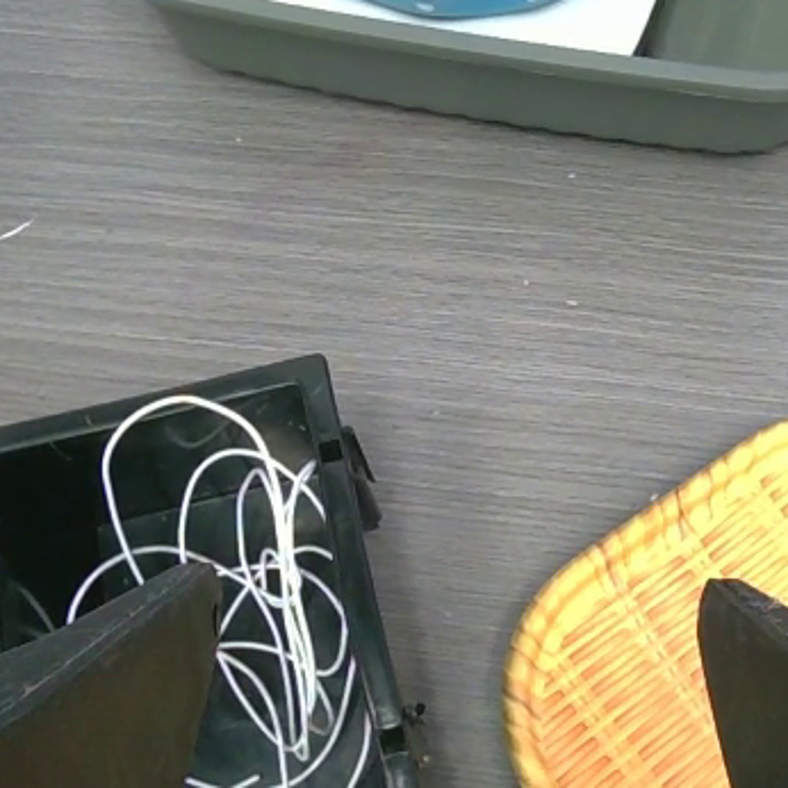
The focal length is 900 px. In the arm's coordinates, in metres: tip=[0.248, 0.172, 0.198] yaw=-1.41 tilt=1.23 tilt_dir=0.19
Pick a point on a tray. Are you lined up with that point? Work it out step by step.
Tray: at (757, 35)
Where the gripper would land, going straight down: (501, 716)
Offset right in the picture ≈ 0.119 m
Offset up in the picture ≈ 0.301 m
Picture right, in the arm's axes = (cos(yaw), sin(yaw)) = (cos(-1.41), sin(-1.41)) = (0.160, -0.987)
Picture up, in the arm's axes = (-sin(yaw), cos(yaw)) = (0.987, 0.160)
Move = offset right · picture right + offset up · picture up = 0.119 · (0.160, -0.987) + 0.301 · (0.987, 0.160) = (0.316, -0.069) m
Goal = tip + move = (0.248, 0.172) + (0.316, -0.069) = (0.564, 0.103) m
Length of the move = √(0.316² + (-0.069)²) = 0.323 m
Lined up (within 0.02 m)? 0.323 ≥ 0.02, so no
